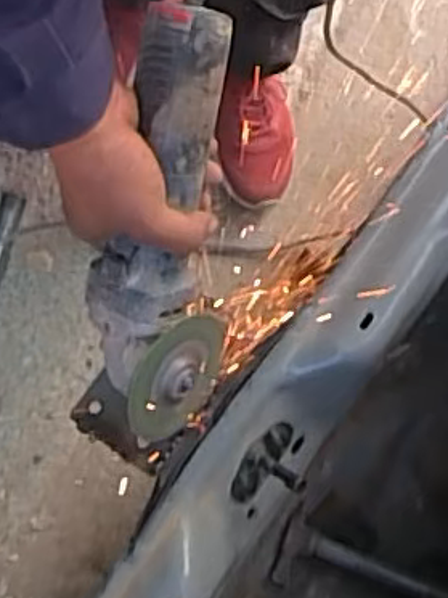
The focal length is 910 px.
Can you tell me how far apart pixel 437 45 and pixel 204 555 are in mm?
875

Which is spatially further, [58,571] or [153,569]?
[58,571]

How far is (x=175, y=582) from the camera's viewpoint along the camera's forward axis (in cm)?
63.6

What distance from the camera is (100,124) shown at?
0.540 meters

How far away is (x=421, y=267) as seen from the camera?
0.685 meters

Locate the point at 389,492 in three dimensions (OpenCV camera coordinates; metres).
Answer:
(0.196, 0.229, 1.097)

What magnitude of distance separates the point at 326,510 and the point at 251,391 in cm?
47.1

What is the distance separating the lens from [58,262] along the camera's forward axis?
1186 mm

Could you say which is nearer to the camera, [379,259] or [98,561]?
[379,259]

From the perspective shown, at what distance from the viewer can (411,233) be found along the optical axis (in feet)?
2.260

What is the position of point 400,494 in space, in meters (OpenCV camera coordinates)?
(0.209, 0.231, 1.096)

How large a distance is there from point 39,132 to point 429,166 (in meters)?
0.322

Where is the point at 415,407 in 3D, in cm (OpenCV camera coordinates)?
(22.3, 12.6, 107.5)

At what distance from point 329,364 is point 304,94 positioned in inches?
26.35

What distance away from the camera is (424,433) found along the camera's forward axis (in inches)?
42.61

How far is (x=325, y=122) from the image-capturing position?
4.112ft

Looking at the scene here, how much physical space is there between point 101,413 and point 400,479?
20.28 inches

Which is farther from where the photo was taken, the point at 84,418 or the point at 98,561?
the point at 98,561

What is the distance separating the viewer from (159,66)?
0.563 m

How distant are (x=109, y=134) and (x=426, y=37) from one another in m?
0.855

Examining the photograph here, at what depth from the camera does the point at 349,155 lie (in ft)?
4.087
